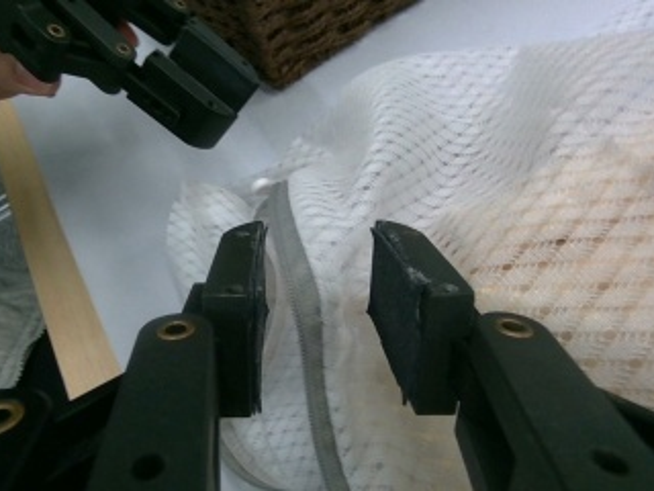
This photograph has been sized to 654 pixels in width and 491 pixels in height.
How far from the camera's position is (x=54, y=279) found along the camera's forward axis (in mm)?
258

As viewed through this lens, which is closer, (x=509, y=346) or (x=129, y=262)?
(x=509, y=346)

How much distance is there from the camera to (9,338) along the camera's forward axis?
274 mm

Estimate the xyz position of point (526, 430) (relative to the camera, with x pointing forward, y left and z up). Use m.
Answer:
(0.055, -0.024, -0.022)

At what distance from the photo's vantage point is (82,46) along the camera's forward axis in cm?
15.7

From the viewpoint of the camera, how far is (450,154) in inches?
7.59

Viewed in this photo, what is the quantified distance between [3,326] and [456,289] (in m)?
0.32

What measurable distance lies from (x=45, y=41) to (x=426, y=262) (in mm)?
153

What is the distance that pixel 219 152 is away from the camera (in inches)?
10.84

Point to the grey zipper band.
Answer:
(295, 277)

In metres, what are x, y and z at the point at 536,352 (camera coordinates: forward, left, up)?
(0.068, -0.031, -0.016)

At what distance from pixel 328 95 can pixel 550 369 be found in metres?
0.24

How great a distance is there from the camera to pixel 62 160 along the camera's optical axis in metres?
0.30

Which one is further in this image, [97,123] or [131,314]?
[97,123]

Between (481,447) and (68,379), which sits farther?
(68,379)

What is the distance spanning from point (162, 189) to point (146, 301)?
0.242 feet

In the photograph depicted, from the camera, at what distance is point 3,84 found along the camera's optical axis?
175 millimetres

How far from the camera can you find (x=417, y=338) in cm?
7.7
